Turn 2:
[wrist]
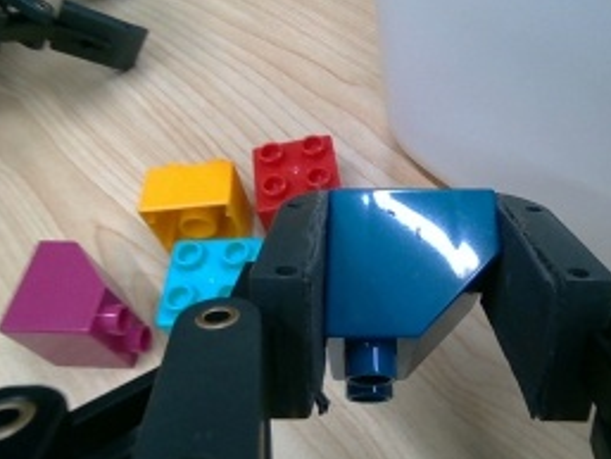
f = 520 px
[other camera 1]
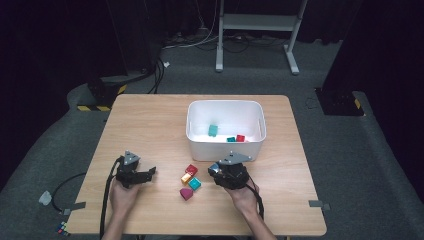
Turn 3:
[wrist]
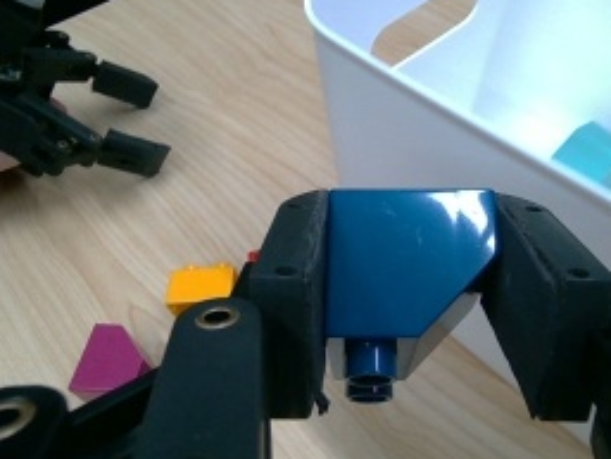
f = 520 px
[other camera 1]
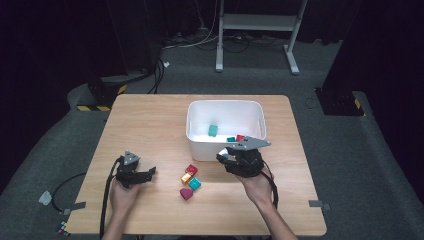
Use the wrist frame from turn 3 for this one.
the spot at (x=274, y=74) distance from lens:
16 inches
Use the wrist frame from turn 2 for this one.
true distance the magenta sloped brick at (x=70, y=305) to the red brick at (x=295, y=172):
3 inches
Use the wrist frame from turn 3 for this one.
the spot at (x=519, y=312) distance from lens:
3 inches
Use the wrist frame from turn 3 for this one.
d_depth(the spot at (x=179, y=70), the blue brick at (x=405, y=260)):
13 inches
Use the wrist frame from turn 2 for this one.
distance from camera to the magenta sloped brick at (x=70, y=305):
6 inches
